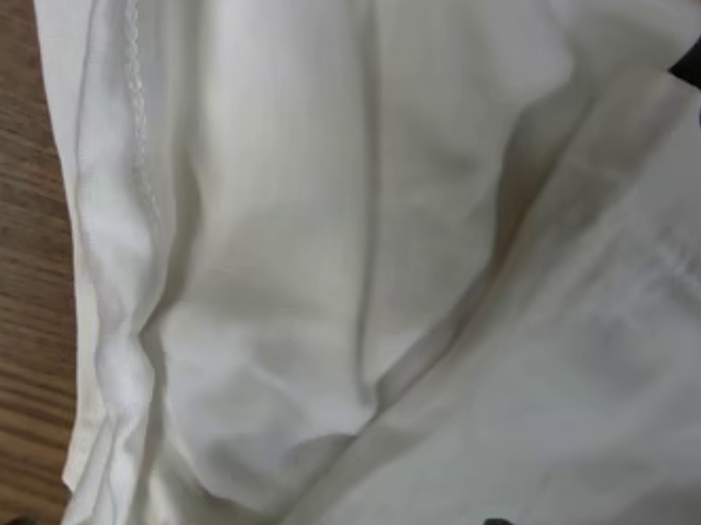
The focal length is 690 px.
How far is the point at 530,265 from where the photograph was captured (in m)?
0.158

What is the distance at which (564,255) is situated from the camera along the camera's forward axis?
6.18 inches

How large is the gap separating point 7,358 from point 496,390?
0.394 feet

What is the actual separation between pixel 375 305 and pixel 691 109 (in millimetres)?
75

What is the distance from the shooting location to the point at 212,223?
14.2cm

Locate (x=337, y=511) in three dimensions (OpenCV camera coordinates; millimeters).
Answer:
(-3, 63, 172)

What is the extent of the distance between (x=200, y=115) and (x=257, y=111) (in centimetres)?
1.1

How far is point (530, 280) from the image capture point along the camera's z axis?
15.9cm

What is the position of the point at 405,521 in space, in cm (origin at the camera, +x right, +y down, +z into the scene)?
(1.4, 6.9, 18.2)

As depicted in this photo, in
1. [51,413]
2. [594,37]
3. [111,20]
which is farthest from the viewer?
[51,413]

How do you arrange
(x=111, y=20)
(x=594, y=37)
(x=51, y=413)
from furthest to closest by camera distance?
(x=51, y=413), (x=594, y=37), (x=111, y=20)

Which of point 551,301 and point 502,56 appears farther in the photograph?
point 551,301

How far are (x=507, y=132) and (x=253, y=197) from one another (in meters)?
0.053

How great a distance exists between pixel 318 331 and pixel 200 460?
4.3 cm

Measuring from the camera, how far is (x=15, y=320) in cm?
15.6

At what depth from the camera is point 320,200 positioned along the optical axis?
0.142m

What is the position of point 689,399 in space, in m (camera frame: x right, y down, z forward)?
(0.083, 0.034, 0.179)

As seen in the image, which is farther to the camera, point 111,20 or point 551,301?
point 551,301

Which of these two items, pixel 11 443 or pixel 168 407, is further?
pixel 11 443

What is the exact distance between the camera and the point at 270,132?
0.444 feet

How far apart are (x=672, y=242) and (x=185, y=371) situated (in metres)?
0.110

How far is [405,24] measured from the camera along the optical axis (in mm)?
134

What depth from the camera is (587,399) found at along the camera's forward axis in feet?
0.569
